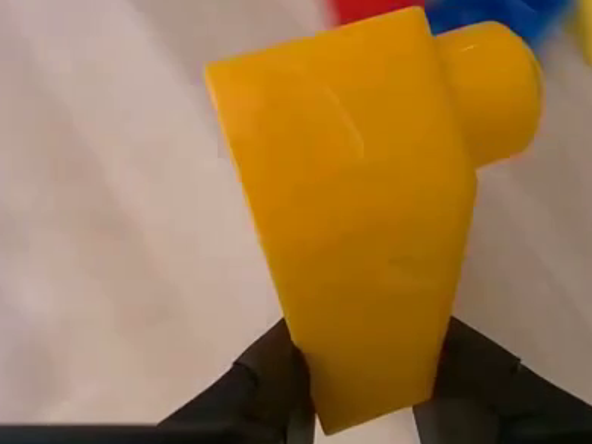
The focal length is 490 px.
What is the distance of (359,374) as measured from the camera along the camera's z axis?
8.4cm

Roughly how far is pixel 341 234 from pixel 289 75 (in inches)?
0.94

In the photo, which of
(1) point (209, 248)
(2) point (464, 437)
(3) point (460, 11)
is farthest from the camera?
(1) point (209, 248)

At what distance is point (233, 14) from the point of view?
7.48 inches

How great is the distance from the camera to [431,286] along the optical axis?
3.03 inches

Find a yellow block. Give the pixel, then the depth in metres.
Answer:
(361, 207), 0.072 metres

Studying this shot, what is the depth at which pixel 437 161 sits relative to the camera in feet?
0.234

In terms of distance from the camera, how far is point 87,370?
196mm

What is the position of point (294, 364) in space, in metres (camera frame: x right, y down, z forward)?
(0.000, 0.022, 0.075)

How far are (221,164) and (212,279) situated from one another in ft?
0.139

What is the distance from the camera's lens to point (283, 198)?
2.82 inches

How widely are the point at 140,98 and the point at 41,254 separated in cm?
7.6

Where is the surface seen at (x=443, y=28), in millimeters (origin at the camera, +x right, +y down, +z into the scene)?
(45, -59, 151)

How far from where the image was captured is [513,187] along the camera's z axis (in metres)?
0.156

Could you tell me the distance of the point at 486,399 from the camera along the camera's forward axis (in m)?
0.062

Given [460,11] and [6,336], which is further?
[6,336]

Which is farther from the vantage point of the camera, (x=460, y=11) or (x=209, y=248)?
(x=209, y=248)

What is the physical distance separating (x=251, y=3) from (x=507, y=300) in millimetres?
140
